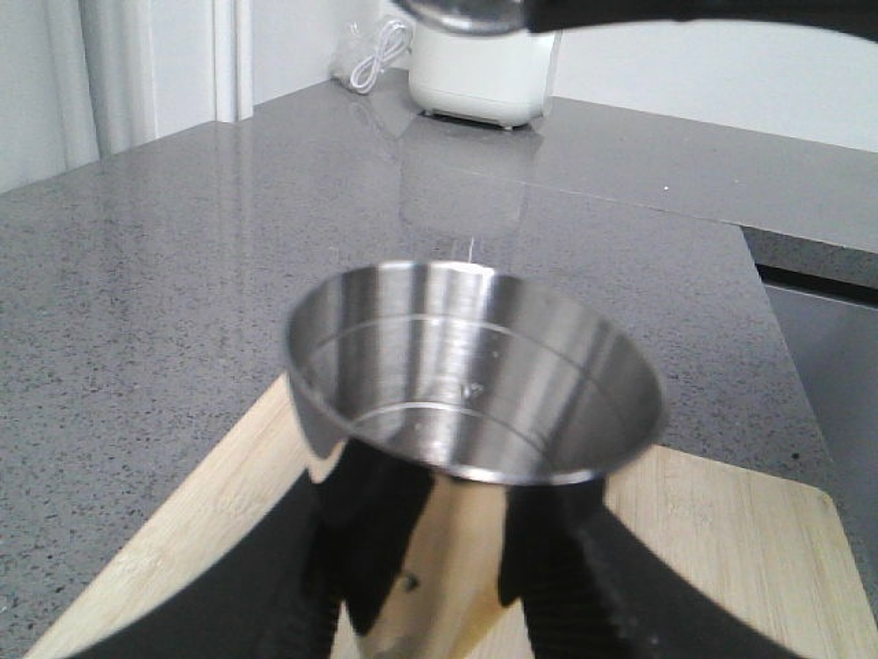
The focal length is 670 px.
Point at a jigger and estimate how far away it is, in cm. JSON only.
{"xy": [461, 394], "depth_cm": 10.5}
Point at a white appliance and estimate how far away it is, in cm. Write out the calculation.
Location: (480, 78)
Opposite edges: (409, 71), (552, 81)
Span in the image = √((552 - 409)² + (81 - 71)²) = 143 px
Real span ≈ 21.0 cm
Depth = focal length · real span / span in the image = 670 · 21.0 / 143 = 98.4 cm
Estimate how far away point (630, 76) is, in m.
1.230
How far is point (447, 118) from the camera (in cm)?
100.5
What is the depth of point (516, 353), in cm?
10.2
